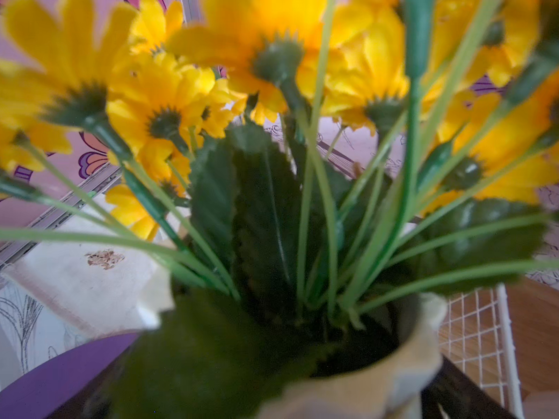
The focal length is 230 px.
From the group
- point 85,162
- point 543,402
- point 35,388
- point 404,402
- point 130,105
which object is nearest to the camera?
point 404,402

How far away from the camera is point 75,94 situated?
0.06 m

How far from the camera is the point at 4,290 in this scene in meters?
0.19

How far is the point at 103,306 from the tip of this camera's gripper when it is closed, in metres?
0.16

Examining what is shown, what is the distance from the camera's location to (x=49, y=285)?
0.19m

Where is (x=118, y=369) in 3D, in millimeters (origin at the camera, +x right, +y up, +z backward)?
(-43, -41, -64)

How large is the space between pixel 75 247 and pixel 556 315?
0.42 m

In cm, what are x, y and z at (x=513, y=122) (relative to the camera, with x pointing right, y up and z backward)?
(6.2, 2.2, -6.1)

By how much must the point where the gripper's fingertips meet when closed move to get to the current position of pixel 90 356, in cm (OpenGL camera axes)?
(-12.7, -4.3, -6.3)

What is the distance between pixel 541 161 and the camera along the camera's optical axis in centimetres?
6.1

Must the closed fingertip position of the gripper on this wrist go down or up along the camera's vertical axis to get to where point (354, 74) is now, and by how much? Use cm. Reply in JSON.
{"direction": "up", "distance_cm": 8.4}

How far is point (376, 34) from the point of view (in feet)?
0.20

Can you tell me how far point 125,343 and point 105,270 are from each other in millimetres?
62

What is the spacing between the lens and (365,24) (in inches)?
2.40

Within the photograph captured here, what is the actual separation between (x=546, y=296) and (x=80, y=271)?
0.40 m

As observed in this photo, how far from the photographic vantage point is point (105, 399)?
0.06 meters

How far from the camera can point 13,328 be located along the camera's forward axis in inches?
6.94

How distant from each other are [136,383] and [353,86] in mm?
91

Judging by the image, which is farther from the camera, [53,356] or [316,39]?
[53,356]

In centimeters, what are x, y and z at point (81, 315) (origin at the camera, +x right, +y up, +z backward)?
(-14.8, -7.4, -17.9)

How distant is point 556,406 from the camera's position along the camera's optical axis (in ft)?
0.53

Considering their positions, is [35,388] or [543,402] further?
[543,402]

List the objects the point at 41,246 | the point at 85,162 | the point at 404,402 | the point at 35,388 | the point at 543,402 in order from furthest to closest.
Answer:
the point at 85,162, the point at 41,246, the point at 543,402, the point at 35,388, the point at 404,402

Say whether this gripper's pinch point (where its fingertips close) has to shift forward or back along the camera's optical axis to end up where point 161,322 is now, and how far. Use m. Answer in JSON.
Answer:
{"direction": "back", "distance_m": 0.031}

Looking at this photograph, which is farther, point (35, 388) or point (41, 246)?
point (41, 246)

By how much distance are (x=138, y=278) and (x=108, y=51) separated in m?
0.17

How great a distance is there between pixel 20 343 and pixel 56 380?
0.06 metres
